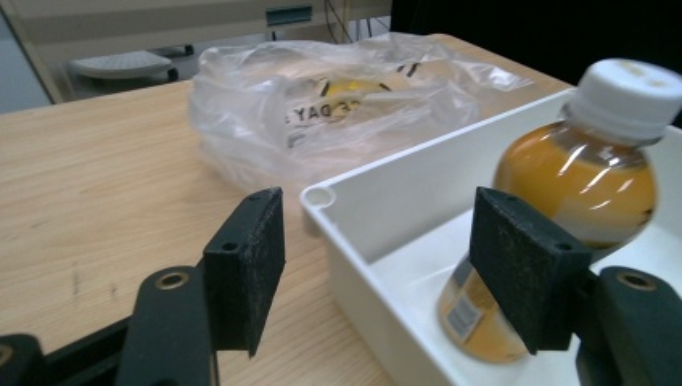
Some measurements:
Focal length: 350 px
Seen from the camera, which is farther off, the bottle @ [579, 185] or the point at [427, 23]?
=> point at [427, 23]
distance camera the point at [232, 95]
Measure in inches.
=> 10.0
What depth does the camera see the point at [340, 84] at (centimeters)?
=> 37.8
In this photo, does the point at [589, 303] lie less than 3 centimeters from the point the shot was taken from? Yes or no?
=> no
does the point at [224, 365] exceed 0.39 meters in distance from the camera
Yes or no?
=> no
